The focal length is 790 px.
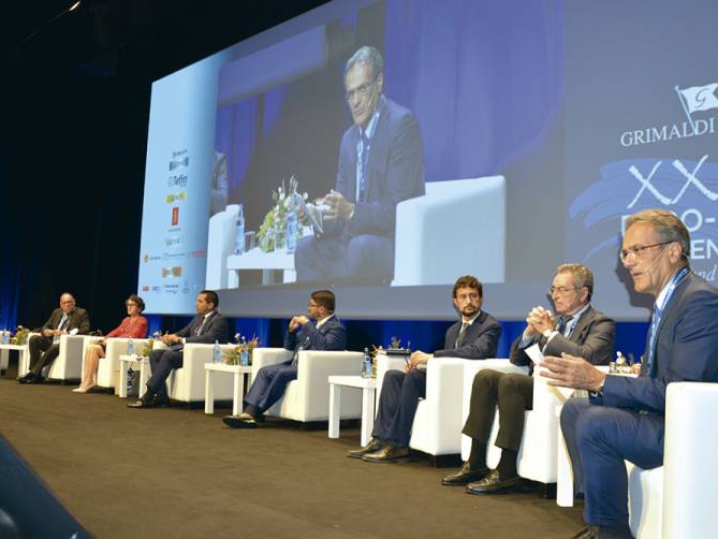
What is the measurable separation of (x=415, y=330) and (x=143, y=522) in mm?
3405

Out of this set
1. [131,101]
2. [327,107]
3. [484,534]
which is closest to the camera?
[484,534]

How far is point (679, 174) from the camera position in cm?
401

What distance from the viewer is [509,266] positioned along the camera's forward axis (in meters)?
4.84

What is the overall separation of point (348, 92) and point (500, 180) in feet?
5.83

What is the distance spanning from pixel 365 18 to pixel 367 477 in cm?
377

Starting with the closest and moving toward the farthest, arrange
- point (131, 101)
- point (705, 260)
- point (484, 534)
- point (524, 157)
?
point (484, 534) < point (705, 260) < point (524, 157) < point (131, 101)

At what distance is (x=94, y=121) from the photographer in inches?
441

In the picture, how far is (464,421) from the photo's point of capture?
4.10 metres

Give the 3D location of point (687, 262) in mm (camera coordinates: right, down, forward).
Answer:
(978, -21, 2395)

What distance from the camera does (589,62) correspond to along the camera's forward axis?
4493 mm

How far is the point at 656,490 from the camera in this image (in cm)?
229

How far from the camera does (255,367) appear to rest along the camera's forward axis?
5709mm

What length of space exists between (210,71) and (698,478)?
6830 mm

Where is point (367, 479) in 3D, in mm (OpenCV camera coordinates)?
(38, 953, 3588)

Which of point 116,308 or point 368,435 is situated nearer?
point 368,435

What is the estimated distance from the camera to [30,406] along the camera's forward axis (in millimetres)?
5931

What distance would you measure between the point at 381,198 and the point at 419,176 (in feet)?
1.29

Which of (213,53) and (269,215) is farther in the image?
(213,53)

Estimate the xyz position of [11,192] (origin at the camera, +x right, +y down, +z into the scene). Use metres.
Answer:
(-5.14, -1.13, 11.46)

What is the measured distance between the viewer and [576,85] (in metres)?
4.55

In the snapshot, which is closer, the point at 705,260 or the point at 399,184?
the point at 705,260

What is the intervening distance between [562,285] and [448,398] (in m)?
0.90
